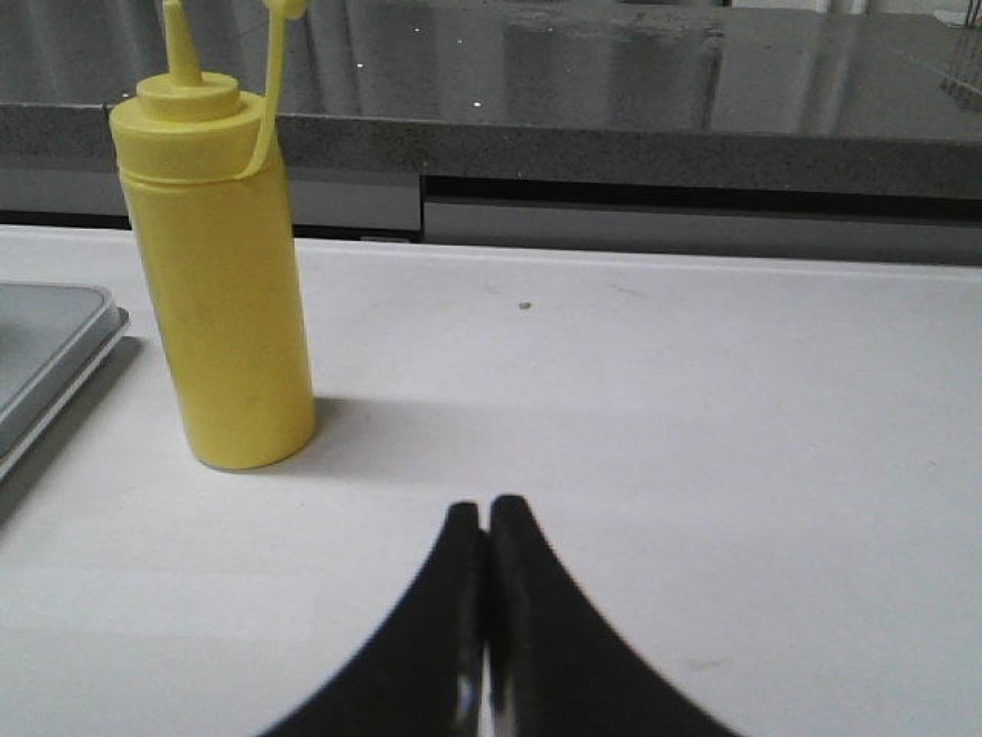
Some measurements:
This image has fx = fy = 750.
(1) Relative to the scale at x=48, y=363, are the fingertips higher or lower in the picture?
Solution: In the picture, the fingertips appear lower than the scale at x=48, y=363.
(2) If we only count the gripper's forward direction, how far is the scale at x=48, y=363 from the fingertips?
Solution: 24.7cm in the pointing direction.
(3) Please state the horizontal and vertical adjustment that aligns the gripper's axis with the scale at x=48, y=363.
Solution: The gripper should go 21.9cm left and 6.5cm down.
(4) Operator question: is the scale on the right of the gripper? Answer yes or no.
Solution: No
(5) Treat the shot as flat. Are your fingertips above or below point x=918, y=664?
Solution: In the shot, the fingertips are above point x=918, y=664.
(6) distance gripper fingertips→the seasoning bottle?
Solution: Roughly 22.6cm.
